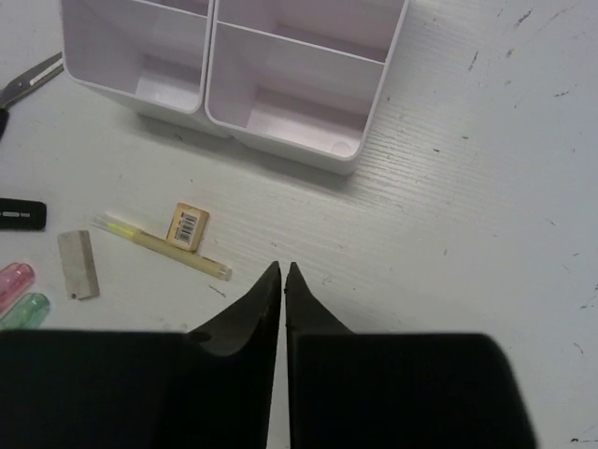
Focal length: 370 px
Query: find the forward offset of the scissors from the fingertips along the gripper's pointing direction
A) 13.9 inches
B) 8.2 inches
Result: B
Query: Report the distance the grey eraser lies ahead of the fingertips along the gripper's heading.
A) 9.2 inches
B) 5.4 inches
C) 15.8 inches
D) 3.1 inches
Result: D
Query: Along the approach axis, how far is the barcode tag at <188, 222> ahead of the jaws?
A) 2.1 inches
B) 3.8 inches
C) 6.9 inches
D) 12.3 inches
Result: B
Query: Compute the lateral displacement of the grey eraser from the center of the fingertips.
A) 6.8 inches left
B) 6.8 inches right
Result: A
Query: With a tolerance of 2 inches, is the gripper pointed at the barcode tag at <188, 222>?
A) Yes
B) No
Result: B
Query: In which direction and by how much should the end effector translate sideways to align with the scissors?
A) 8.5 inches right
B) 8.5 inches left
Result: B
